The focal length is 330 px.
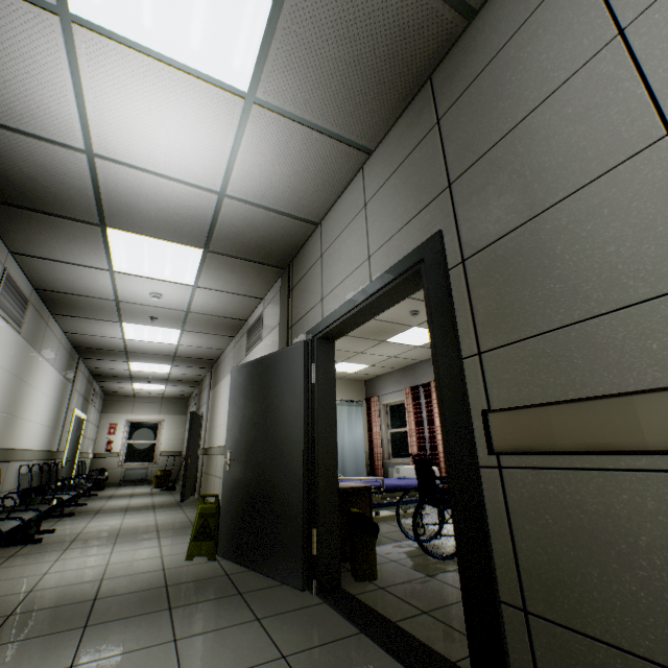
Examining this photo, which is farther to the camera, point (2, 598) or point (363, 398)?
point (363, 398)

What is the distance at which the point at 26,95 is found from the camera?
2189mm

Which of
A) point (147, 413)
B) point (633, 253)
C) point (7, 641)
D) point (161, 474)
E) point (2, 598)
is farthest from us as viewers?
point (147, 413)

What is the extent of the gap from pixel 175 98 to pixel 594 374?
9.22ft

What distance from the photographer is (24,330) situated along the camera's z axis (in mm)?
4590

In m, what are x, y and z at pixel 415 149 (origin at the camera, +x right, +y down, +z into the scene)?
(0.54, -1.21, 2.20)

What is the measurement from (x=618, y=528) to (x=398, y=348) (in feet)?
22.7

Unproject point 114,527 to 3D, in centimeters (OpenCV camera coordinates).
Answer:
(-341, 301, 519)

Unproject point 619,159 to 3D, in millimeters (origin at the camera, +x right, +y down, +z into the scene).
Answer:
(981, -601, 1147)

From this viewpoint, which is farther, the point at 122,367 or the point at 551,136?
the point at 122,367

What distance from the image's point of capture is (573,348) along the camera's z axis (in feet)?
3.92

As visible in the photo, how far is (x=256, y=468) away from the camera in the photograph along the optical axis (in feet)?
11.0

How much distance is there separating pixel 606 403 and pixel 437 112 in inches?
74.0

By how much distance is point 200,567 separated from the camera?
10.7 feet

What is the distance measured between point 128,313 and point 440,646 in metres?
5.86

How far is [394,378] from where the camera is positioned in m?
10.1

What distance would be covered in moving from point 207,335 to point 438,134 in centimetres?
581

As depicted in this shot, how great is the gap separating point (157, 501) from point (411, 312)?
24.4ft

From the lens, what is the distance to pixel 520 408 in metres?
1.29

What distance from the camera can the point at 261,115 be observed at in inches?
92.9

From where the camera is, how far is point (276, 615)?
7.42 ft

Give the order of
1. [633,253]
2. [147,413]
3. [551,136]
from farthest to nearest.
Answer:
1. [147,413]
2. [551,136]
3. [633,253]

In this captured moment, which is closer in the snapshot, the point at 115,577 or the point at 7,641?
the point at 7,641
